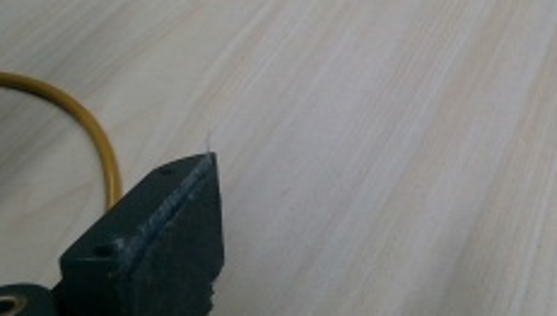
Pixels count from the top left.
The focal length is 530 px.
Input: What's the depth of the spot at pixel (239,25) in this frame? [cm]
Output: About 23.9 centimetres.
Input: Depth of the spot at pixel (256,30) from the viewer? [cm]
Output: About 23.5 centimetres.
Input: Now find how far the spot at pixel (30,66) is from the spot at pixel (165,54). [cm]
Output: About 5.8 centimetres.
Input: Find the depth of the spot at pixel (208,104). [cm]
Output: About 21.7 centimetres.
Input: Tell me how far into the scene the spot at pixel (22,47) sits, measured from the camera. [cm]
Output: About 25.0 centimetres.
